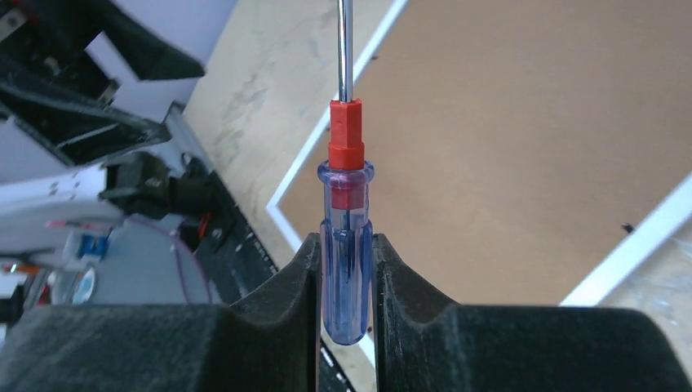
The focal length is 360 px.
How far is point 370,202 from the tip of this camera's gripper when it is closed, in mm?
242

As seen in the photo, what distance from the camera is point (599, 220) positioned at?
251 mm

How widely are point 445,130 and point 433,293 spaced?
11.05 inches

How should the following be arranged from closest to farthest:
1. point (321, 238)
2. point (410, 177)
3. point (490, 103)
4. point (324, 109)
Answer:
point (321, 238) < point (490, 103) < point (410, 177) < point (324, 109)

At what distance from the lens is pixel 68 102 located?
0.799 ft

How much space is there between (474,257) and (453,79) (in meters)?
0.17

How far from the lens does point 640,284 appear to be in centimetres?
23.6

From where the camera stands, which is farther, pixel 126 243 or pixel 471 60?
pixel 126 243

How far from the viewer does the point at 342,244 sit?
0.433 ft

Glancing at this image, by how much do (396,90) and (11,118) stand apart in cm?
32.3

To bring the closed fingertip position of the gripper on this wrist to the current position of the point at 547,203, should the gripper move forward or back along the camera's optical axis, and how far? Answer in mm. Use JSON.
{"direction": "forward", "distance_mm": 124}

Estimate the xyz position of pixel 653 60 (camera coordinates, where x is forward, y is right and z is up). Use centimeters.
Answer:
(24.8, 21.2, 10.0)

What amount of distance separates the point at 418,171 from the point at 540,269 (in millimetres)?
140

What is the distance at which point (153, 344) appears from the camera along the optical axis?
3.2cm

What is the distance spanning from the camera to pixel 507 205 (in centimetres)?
29.2

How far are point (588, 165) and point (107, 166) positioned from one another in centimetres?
55.9

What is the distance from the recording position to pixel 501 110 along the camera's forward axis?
309mm

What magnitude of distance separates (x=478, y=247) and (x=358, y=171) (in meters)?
0.21

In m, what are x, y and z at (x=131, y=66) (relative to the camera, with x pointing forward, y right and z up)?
(0.331, -0.209, 0.128)

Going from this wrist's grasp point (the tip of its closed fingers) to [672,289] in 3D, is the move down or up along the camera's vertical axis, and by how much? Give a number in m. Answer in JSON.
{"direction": "down", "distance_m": 0.042}

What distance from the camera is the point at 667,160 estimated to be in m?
0.23

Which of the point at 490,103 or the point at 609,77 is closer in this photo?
the point at 609,77

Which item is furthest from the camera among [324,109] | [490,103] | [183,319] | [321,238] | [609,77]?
[324,109]

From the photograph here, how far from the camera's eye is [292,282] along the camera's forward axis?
9.0 cm

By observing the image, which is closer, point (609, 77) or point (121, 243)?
point (609, 77)

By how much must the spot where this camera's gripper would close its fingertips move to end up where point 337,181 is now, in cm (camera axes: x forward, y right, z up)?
(-2.6, -0.4, 2.2)

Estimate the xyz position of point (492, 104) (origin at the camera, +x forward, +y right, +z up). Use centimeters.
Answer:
(31.5, 12.5, 8.7)
